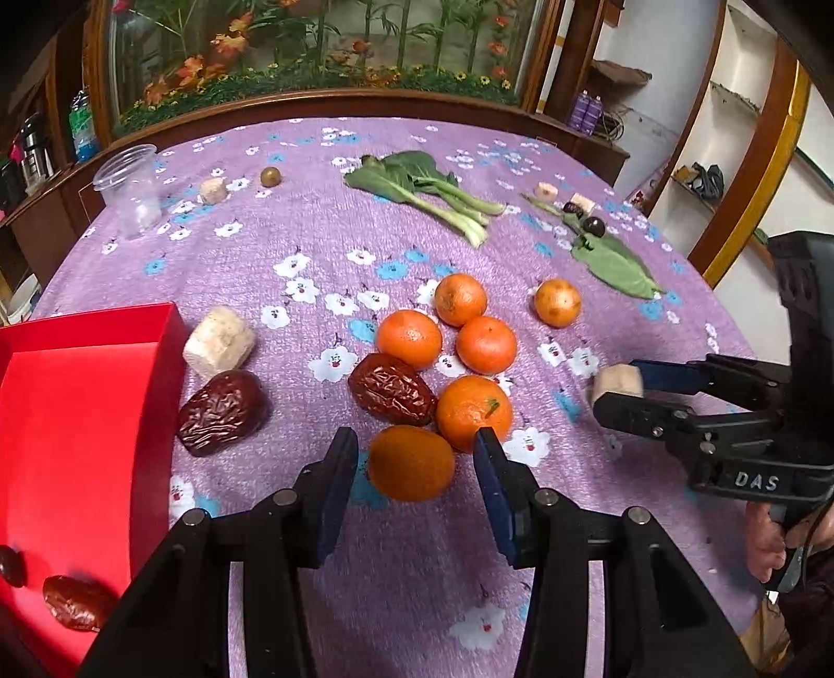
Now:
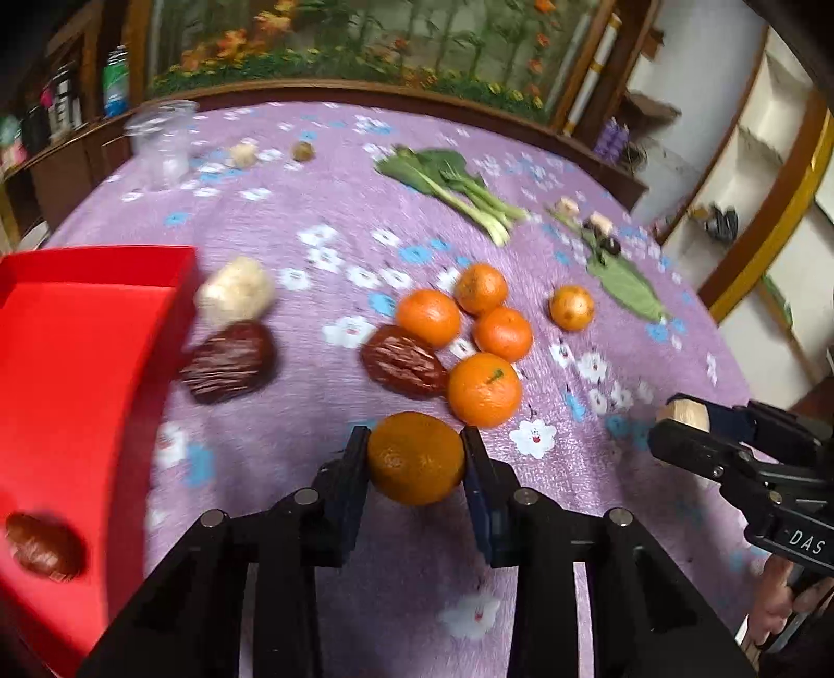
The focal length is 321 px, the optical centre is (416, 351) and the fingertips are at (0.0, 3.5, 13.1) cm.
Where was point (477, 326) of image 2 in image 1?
[459, 339]
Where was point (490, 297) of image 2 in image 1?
[469, 307]
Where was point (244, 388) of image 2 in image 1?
[238, 437]
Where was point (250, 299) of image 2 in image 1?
[231, 348]
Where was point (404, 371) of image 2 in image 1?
[391, 400]
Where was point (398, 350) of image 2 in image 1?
[382, 379]
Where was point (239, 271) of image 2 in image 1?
[217, 323]
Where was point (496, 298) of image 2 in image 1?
[475, 307]
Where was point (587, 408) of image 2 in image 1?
[582, 407]
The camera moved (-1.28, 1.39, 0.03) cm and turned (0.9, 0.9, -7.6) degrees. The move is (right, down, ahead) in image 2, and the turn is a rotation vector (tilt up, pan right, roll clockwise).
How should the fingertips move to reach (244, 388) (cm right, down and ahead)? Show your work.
Same point in image 1: (238, 437)
Lens distortion: too large to triangulate
Depth ≈ 12.6 cm
Right of the camera ≈ -7.5 cm
Down from the camera ≈ 1.6 cm
From the fingertips = (right, down, depth) - fingertips = (-7.5, 1.6, 12.6) - (0.0, 3.5, 13.1) = (-7.5, -1.9, -0.5) cm
Would the fingertips close on that exact spot? no
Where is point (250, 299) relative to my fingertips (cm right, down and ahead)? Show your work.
Same point in image 1: (231, 348)
Lens distortion: too large to triangulate
Depth ≈ 13.9 cm
Right of the camera ≈ -8.0 cm
Down from the camera ≈ -2.5 cm
From the fingertips = (right, down, depth) - fingertips = (-8.0, -2.5, 13.9) - (0.0, 3.5, 13.1) = (-8.0, -6.0, 0.8) cm
Would the fingertips close on that exact spot? no
